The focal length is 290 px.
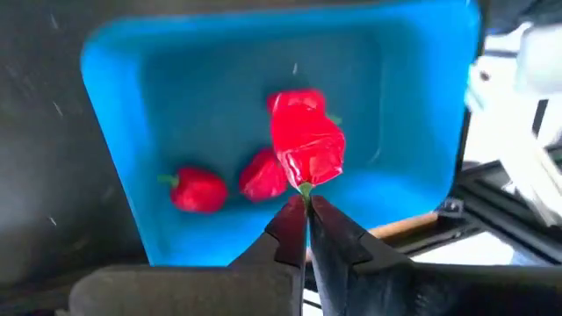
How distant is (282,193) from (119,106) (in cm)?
11.9

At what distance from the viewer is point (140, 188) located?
143 millimetres

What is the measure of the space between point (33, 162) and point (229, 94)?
0.13 meters

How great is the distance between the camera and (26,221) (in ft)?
0.60

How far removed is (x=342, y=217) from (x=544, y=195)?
0.20 metres

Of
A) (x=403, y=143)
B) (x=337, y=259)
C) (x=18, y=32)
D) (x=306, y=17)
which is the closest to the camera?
(x=337, y=259)

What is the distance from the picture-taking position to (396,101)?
0.21 m

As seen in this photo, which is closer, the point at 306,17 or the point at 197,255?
the point at 306,17

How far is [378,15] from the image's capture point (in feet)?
0.47

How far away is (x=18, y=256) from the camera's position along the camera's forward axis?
0.623 ft

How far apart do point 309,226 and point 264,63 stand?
0.13 m

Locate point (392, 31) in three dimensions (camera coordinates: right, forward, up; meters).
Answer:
(0.073, 0.188, 0.086)

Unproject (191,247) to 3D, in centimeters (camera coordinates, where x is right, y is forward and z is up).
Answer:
(-5.4, 16.9, -5.2)

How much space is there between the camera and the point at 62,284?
0.652ft

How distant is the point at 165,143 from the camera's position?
7.38 inches

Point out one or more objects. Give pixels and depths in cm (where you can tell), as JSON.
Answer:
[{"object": "red pepper", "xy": [304, 147]}, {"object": "blue basket", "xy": [132, 105], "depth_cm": 15.3}]

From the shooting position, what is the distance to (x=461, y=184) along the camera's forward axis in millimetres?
257

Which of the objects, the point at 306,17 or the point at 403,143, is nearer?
the point at 306,17
